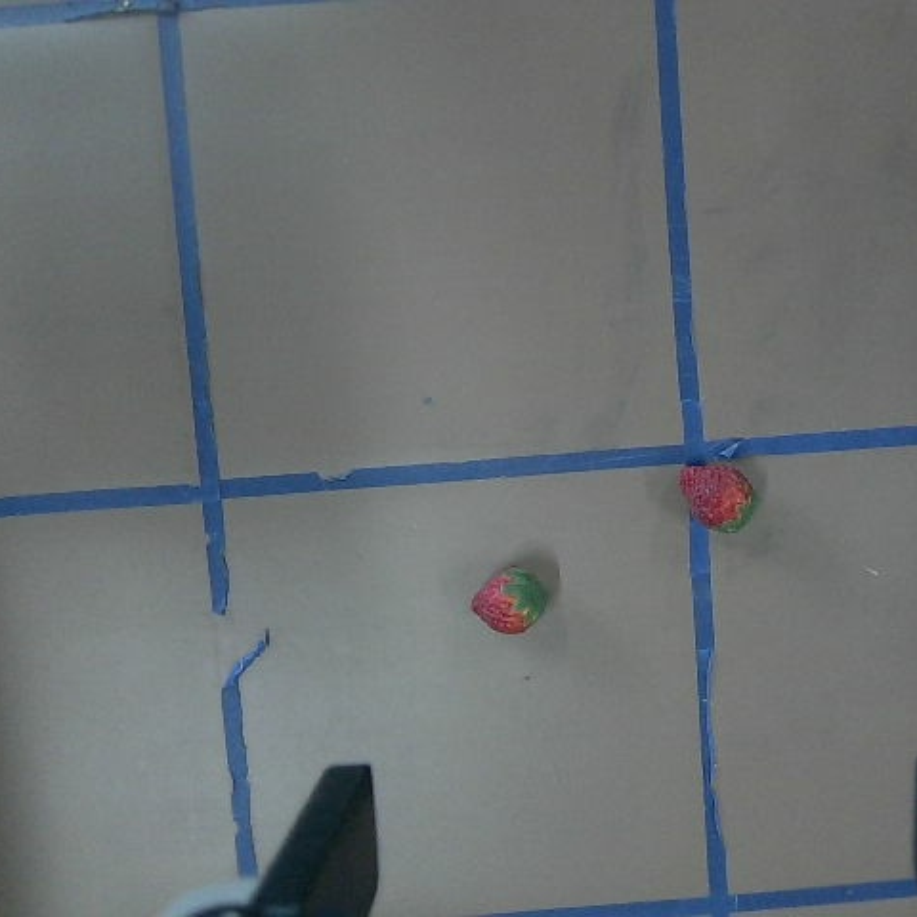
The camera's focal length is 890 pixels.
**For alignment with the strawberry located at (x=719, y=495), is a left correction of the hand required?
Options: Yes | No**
No

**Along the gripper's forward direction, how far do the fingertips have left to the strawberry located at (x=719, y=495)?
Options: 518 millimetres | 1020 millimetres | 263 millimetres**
263 millimetres

